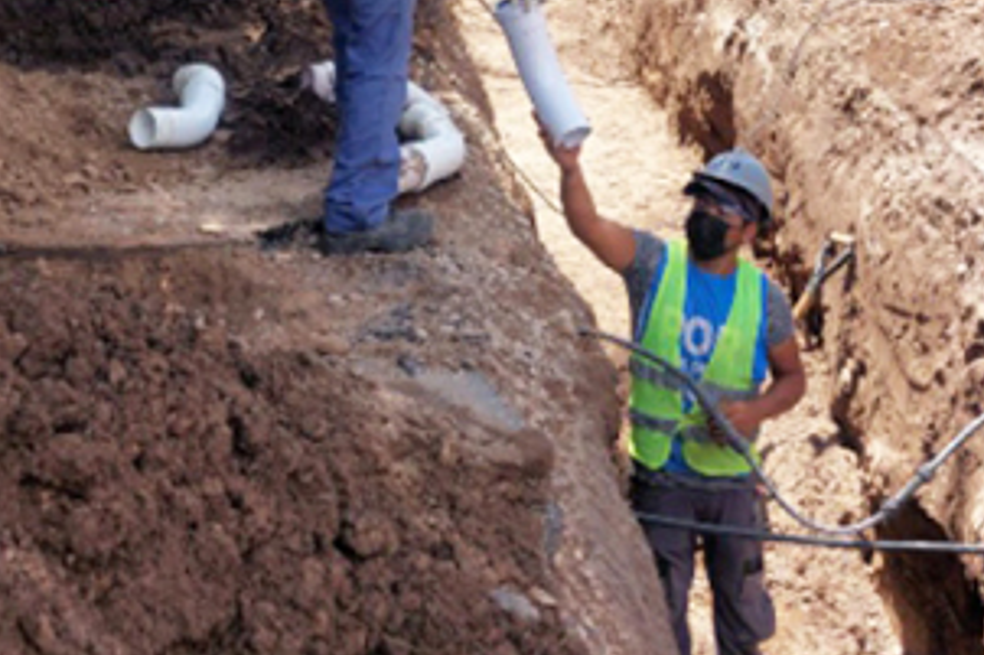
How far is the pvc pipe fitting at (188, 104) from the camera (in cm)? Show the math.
Opposite edges: (138, 150), (218, 70)
True span ≈ 38.0 cm
Apparent span = √((218 − 138)² + (150 − 70)²) = 113 px
Focal length ≈ 2200 px
Depth = focal length × true span ÷ apparent span = 2200 × 38.0 ÷ 113 = 739.8 cm
